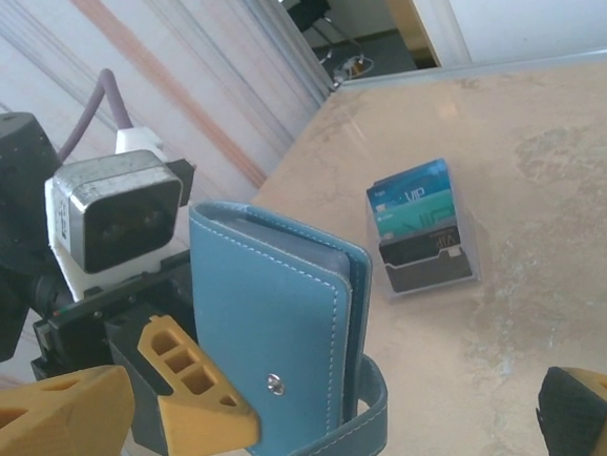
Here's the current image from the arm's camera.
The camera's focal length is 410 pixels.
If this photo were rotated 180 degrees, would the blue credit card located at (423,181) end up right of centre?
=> no
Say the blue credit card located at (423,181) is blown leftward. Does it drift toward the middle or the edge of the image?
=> the middle
